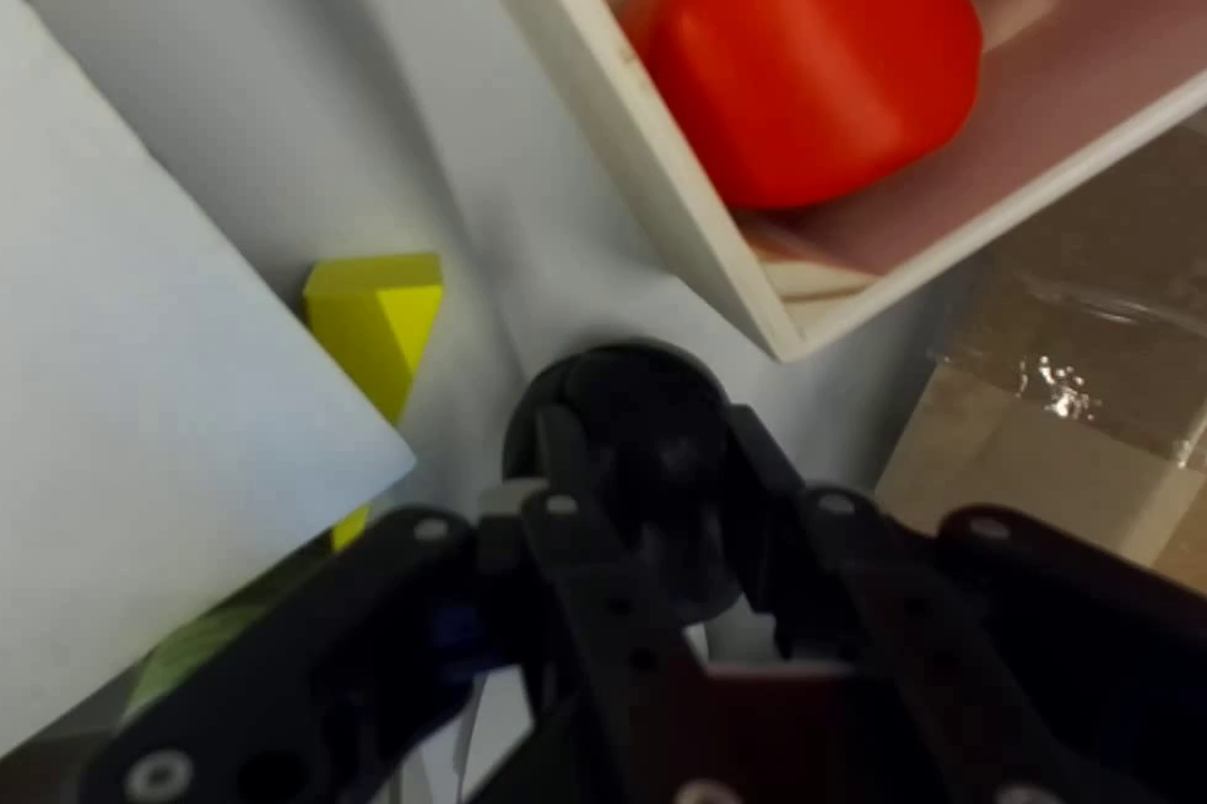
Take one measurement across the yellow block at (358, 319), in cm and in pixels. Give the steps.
Real size ≈ 2.3 cm
Edges: (305, 301), (426, 343)
Size in the image = √((426 - 305)² + (343 - 301)²) = 128 px
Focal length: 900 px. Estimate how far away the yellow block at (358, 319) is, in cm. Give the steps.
Depth = focal length × real size / size in the image = 900 × 2.3 / 128 = 16.2 cm
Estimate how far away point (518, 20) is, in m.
0.169
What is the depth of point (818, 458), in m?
0.212
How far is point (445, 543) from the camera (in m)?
0.118
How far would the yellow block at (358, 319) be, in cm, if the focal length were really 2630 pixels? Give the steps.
Depth = focal length × real size / size in the image = 2630 × 2.3 / 128 = 47.3 cm
